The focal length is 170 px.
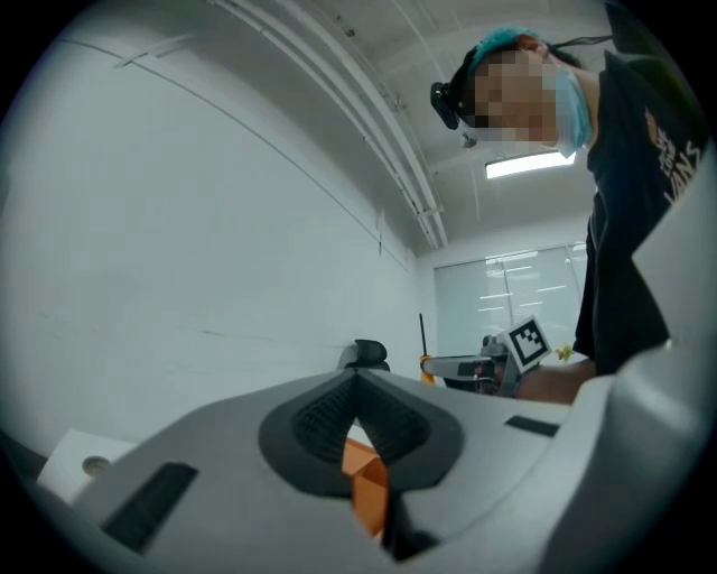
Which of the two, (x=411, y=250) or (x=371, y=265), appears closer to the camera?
(x=371, y=265)

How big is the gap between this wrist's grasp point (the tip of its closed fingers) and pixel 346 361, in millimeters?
1108

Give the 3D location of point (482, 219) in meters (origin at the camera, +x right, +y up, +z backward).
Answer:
(2.123, 1.153, -2.375)

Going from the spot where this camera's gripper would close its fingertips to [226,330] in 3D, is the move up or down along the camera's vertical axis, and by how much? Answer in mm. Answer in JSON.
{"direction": "down", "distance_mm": 121}

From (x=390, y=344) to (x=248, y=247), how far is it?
149.7 centimetres

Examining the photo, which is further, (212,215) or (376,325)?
(376,325)

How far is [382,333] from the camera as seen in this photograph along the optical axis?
1560mm

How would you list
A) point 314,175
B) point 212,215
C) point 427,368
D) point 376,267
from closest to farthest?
point 427,368 < point 212,215 < point 314,175 < point 376,267

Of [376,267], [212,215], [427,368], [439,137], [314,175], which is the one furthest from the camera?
[439,137]

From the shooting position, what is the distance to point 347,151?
157.5 centimetres

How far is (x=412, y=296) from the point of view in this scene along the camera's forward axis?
2.41 metres

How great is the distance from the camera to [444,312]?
236.3cm

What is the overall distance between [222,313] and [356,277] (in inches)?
38.18

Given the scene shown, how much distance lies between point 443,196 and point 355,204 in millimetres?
2178

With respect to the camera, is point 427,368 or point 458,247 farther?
point 458,247

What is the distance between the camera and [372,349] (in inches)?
45.75

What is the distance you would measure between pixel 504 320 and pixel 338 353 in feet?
7.46

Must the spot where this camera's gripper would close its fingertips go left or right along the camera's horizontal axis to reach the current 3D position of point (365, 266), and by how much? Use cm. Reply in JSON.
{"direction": "right", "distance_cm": 6.9}

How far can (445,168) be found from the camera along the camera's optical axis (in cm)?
205.4

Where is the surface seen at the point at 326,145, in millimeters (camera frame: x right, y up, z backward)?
(-282, 1314, -1282)

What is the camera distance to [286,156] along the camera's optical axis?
903 millimetres

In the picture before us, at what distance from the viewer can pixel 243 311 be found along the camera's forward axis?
0.64 m

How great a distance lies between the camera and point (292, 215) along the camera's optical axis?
3.022ft

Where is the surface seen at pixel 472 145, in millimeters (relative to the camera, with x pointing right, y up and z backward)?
(1107, 1367, -1151)

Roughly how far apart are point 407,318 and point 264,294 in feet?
5.84

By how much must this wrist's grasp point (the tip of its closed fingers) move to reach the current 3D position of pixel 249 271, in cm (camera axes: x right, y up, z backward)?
(-49.3, 12.2, -57.6)

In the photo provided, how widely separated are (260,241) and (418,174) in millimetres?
1638
